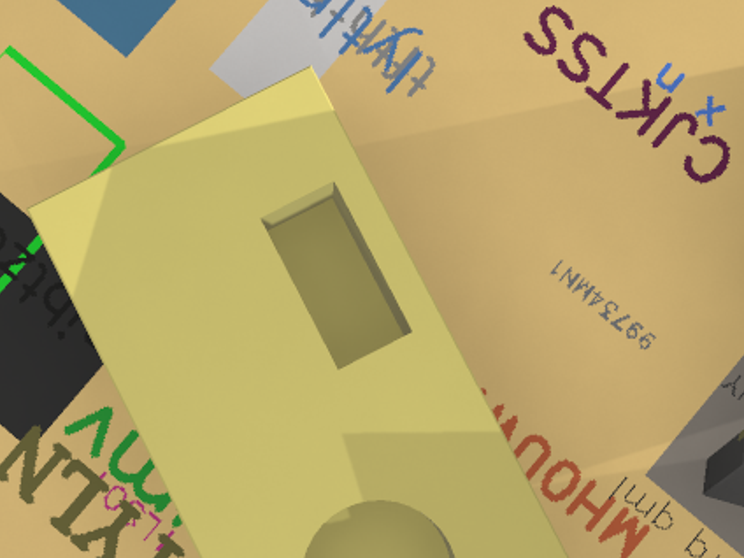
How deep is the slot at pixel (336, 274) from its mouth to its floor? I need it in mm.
about 18 mm
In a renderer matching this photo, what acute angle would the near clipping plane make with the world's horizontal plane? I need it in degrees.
about 9°
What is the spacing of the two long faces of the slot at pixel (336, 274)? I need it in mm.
about 18 mm
